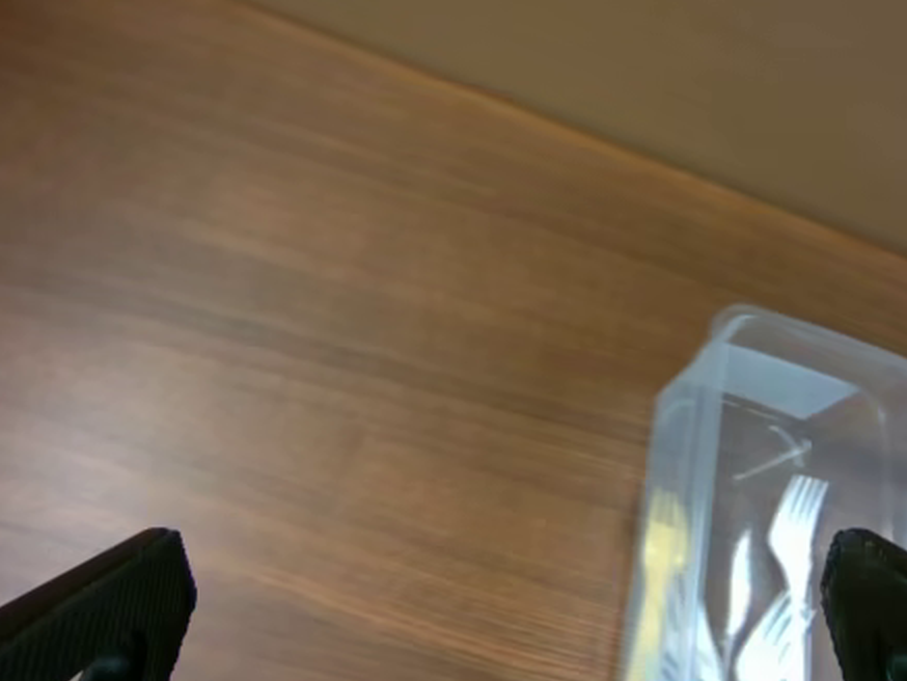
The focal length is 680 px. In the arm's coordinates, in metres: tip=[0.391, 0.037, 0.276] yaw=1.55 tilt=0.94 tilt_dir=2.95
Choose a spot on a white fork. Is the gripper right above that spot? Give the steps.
White fork: at (791, 532)
Going straight down, the gripper lands at: (387, 633)
Gap right in the picture ≈ 0.247 m
Gap up in the picture ≈ 0.060 m
Picture right, in the arm's axes = (cos(yaw), sin(yaw)) = (cos(1.55), sin(1.55)) = (0.021, 1.000)
Picture up, in the arm's axes = (-sin(yaw), cos(yaw)) = (-1.000, 0.021)
Move = gap right × picture right + gap up × picture up = 0.247 × (0.021, 1.000) + 0.060 × (-1.000, 0.021) = (-0.055, 0.248) m
Target = tip + move = (0.391, 0.037) + (-0.055, 0.248) = (0.336, 0.285) m
Length of the move = √((-0.055)² + 0.248²) = 0.254 m
Lined up (within 0.02 m)? 0.254 ≥ 0.02, so no
